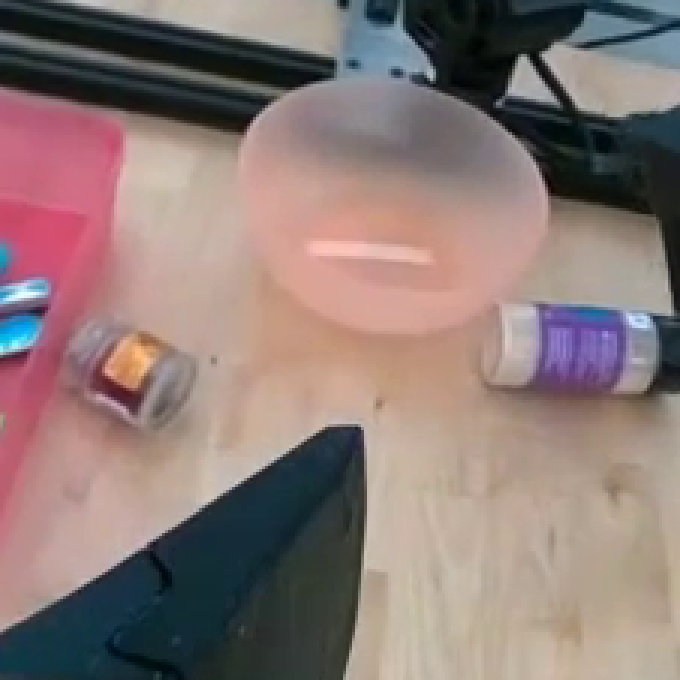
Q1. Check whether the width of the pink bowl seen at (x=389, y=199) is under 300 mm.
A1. yes

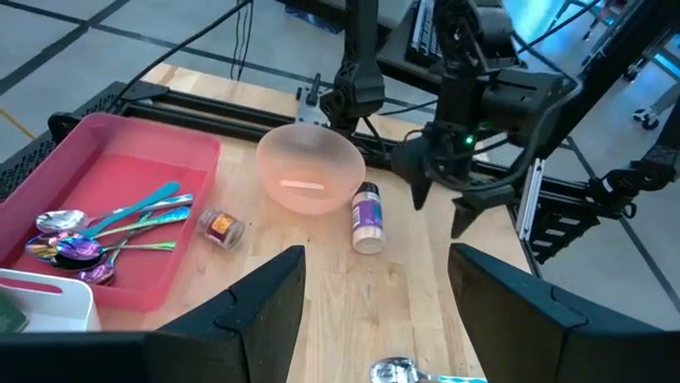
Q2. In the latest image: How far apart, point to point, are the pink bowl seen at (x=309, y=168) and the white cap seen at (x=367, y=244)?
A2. About 176 mm, straight-line.

